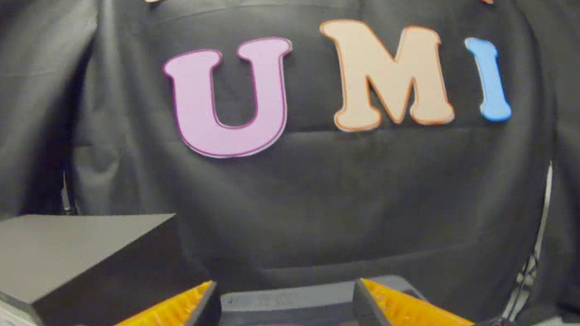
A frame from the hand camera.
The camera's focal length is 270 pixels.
From where the picture was taken, pixel (242, 42) is about 56.0 cm away.
In camera coordinates, pixel (369, 59) has a depth of 56.2 cm.
From where the picture was taken, pixel (434, 275) is about 57.3 cm away.
Pixel (314, 198) sits 56.8 cm from the camera.
The camera is separated from pixel (322, 213) by 56.8 cm.
Pixel (415, 10) and pixel (314, 198) sit about 64.1 cm from each other.
